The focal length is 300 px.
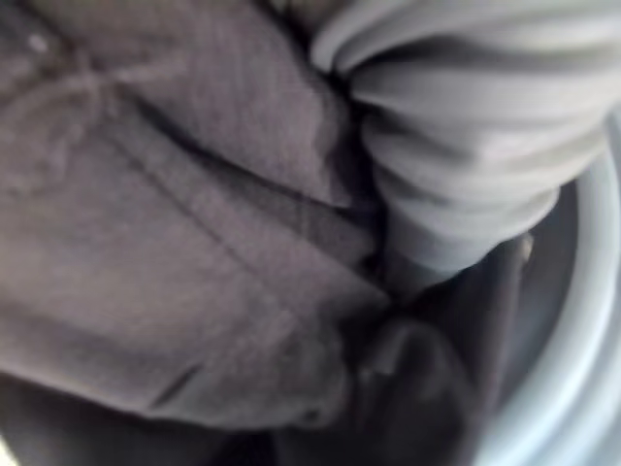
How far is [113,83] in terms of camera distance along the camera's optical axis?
47 mm

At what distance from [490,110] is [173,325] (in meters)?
0.068

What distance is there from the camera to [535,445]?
4.65 inches

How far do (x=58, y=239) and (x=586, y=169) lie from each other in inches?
6.16

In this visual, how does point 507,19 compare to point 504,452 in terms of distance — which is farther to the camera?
point 504,452

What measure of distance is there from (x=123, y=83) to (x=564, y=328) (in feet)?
0.470

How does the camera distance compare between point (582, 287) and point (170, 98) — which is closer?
point (170, 98)

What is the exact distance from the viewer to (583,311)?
0.106 meters

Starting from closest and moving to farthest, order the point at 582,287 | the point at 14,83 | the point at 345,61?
the point at 14,83, the point at 345,61, the point at 582,287

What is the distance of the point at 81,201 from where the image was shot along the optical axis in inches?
1.82

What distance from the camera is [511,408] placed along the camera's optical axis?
0.111 m

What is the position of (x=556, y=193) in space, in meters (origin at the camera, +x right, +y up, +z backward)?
(0.054, 0.013, -0.068)

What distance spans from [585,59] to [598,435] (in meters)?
0.146

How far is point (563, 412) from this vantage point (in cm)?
11.5

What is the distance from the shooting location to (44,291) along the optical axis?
44 millimetres

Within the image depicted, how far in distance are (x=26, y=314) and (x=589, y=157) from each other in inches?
3.64

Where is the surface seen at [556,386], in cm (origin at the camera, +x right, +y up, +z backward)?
(8.5, -4.8, -10.8)

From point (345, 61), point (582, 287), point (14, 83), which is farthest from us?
point (582, 287)

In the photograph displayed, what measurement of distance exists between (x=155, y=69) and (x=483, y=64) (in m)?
0.055

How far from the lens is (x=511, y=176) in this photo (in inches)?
2.36

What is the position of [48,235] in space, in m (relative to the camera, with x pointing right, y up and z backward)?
(-0.038, 0.002, -0.044)

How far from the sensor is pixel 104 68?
0.046 meters
